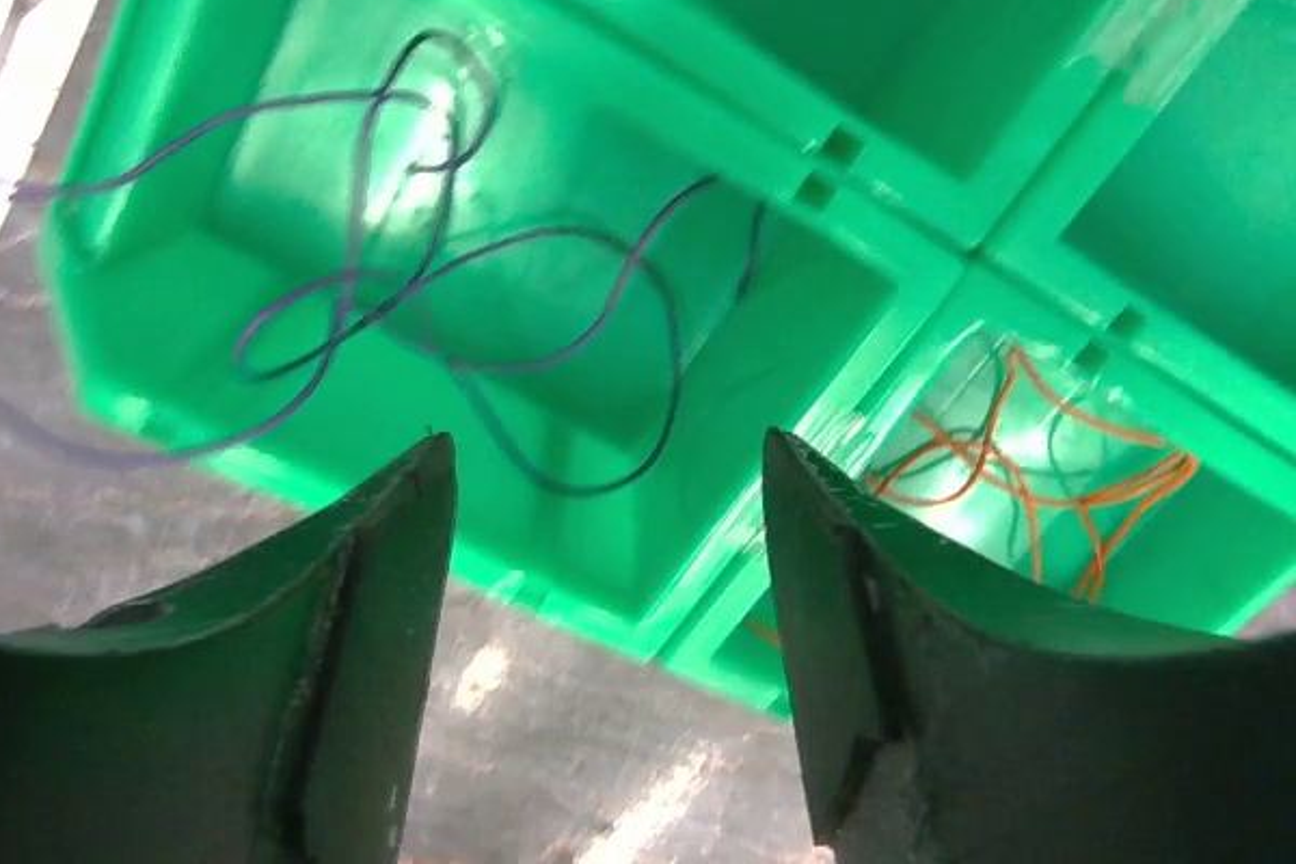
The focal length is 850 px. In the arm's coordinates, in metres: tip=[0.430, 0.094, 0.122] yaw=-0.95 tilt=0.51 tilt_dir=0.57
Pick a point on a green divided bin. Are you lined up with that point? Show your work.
Green divided bin: pixel (1154, 225)
Spot straight below the gripper: (599, 289)
Error right in the picture ≈ 0.158 m
Error up in the picture ≈ 0.017 m
Picture right, in the arm's axes = (cos(yaw), sin(yaw)) = (cos(-0.95), sin(-0.95)) = (0.582, -0.813)
Picture up, in the arm's axes = (-sin(yaw), cos(yaw)) = (0.813, 0.582)
Move = error right × picture right + error up × picture up = 0.158 × (0.582, -0.813) + 0.017 × (0.813, 0.582) = (0.106, -0.119) m
Target = tip + move = (0.430, 0.094) + (0.106, -0.119) = (0.536, -0.025) m
Length of the move = √(0.106² + (-0.119)²) = 0.159 m
Lined up (within 0.02 m)? 0.159 ≥ 0.02, so no
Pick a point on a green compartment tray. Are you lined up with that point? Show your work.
Green compartment tray: pixel (1206, 560)
Spot straight below the gripper: (599, 289)
Error right in the picture ≈ 0.185 m
Error up in the picture ≈ -0.083 m
Picture right, in the arm's axes = (cos(yaw), sin(yaw)) = (cos(-0.95), sin(-0.95)) = (0.582, -0.813)
Picture up, in the arm's axes = (-sin(yaw), cos(yaw)) = (0.813, 0.582)
Move = error right × picture right + error up × picture up = 0.185 × (0.582, -0.813) + (-0.083) × (0.813, 0.582) = (0.040, -0.199) m
Target = tip + move = (0.430, 0.094) + (0.040, -0.199) = (0.470, -0.105) m
Length of the move = √(0.040² + (-0.199)²) = 0.203 m
Lined up (within 0.02 m)? 0.203 ≥ 0.02, so no
